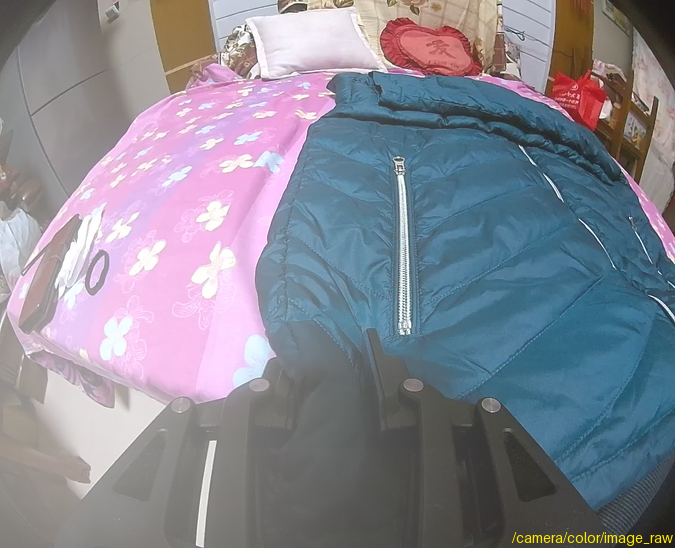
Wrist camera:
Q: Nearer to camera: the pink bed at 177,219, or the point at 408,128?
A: The pink bed at 177,219
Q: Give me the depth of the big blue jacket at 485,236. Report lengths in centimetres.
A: 15.2 cm
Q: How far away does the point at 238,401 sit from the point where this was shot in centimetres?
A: 6.7 cm
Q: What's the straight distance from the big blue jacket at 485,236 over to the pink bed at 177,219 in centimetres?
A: 26.1 cm
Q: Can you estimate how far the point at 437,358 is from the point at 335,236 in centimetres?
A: 9.1 cm
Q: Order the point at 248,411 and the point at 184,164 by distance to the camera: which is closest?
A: The point at 248,411
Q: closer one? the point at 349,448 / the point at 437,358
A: The point at 349,448
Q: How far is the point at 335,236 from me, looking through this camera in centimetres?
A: 15.6 cm
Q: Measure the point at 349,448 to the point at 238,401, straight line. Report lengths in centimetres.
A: 3.8 cm
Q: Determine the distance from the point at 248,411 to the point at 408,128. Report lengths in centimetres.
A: 30.9 cm
